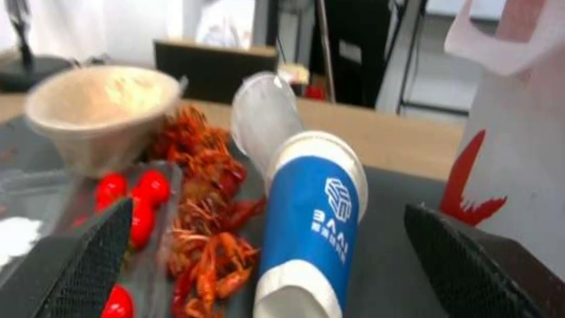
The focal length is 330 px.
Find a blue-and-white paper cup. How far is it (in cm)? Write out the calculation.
Pixel: (316, 183)
Edges: (265, 232), (353, 250)
Size in the image = √((353 − 265)² + (250 − 232)²) = 90 px
True size ≈ 6.7 cm
Depth = focal length × true size / size in the image = 330 × 6.7 / 90 = 24.6 cm
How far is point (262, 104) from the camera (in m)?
0.40
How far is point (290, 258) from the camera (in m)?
0.22
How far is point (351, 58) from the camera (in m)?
2.42
